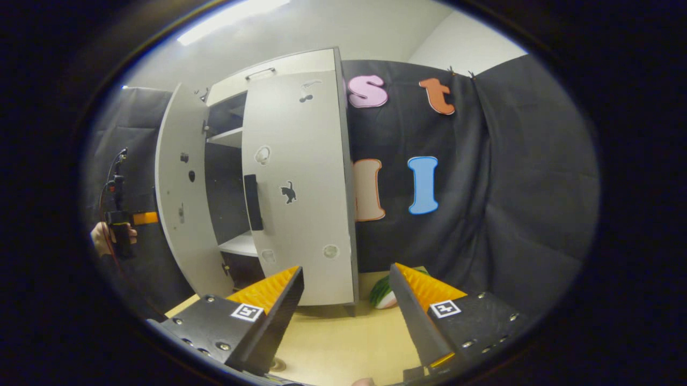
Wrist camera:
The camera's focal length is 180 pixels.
<question>Would pixel [370, 74] be farther from the viewpoint than pixel [301, 170]?</question>
<answer>yes</answer>
<question>Tell me the distance from the camera to pixel [392, 165]. In mm, please.</question>
<answer>815 millimetres</answer>
<question>So is pixel [413, 162] further from the camera than 400 millimetres, would you say?</question>
<answer>yes</answer>
<question>From this vantage point, how far off is pixel [256, 106] (mm)?</question>
<answer>414 millimetres</answer>
<question>When you look at this picture and think about how far things are from the camera, which would you say is nearer, pixel [299, 118] or pixel [382, 186]?</question>
<answer>pixel [299, 118]</answer>
<question>distance pixel [299, 118] and pixel [382, 186]
In mm, please.</question>
<answer>552 millimetres</answer>
<question>If you stretched a string from pixel [256, 106] straight to pixel [301, 170], how long would it be (mm)?</question>
<answer>285 millimetres</answer>
<question>In three-dimensional space, how far apart are pixel [370, 74] and pixel [392, 165] (mm)?</question>
<answer>616 millimetres</answer>
